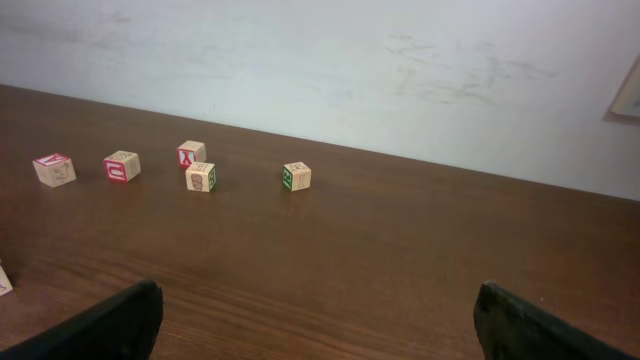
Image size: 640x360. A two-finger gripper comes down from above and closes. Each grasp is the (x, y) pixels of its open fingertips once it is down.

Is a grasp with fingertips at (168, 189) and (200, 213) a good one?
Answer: No

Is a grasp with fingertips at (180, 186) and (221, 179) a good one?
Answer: Yes

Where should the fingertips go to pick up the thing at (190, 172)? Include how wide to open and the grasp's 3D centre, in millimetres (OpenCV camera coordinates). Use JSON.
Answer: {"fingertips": [[183, 181], [220, 185]], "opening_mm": 53, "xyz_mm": [-161, 6, 453]}

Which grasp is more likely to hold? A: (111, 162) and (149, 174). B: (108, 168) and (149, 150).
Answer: A

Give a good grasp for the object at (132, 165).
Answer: [[98, 175], [148, 168]]

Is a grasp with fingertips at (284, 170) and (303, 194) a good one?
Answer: Yes

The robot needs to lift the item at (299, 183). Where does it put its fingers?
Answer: [[275, 179], [316, 183]]

